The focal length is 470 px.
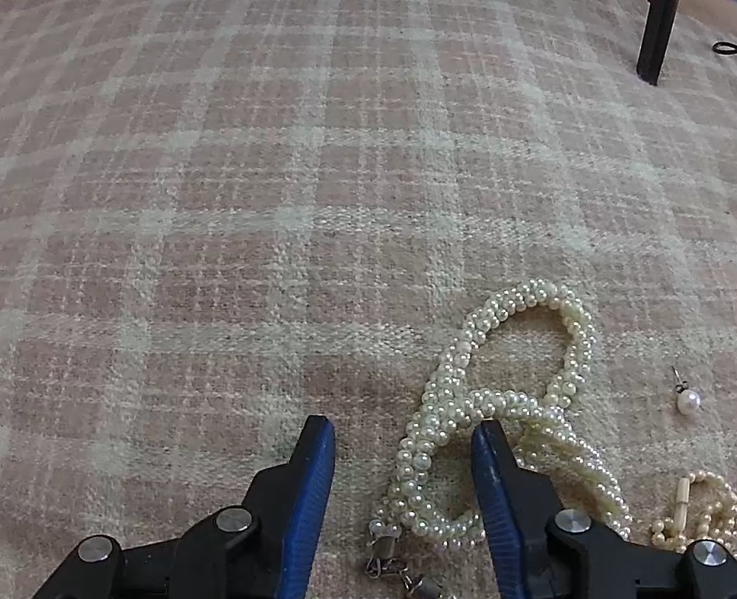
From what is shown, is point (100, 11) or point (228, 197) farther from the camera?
point (100, 11)

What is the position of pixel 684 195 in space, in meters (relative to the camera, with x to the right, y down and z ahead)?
(0.139, -0.048, 0.170)

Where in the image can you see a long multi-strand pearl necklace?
(504, 357)

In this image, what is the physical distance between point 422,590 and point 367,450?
4.1 cm

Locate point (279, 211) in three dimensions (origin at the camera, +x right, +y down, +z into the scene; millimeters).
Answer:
(-30, -29, 152)

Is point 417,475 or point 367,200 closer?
point 417,475

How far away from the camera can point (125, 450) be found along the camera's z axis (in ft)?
0.379

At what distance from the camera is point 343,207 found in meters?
0.154

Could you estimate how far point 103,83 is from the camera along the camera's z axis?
18.1 centimetres

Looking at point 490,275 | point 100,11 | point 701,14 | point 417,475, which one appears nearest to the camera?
point 417,475

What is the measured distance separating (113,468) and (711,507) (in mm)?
187

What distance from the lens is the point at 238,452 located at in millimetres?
118

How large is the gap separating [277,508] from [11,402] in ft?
0.350

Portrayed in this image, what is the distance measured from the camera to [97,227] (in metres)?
0.146

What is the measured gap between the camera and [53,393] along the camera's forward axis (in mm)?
120

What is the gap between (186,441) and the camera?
0.118m

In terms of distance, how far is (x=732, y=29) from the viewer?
272mm

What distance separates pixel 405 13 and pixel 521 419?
208mm

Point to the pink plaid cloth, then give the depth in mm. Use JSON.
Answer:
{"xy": [168, 212], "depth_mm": 150}
